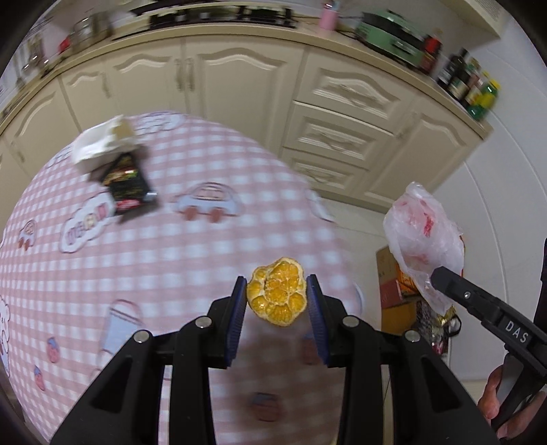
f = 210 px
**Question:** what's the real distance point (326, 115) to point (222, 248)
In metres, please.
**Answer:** 0.687 m

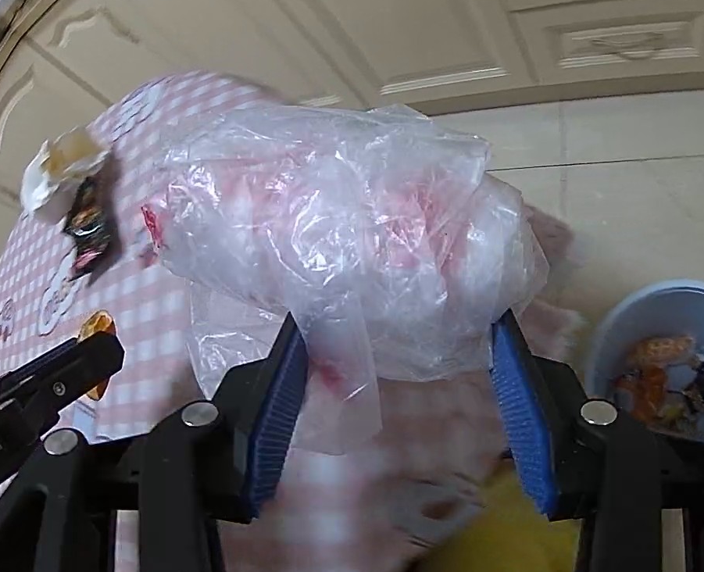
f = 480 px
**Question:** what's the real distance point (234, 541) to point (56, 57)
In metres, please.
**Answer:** 1.413 m

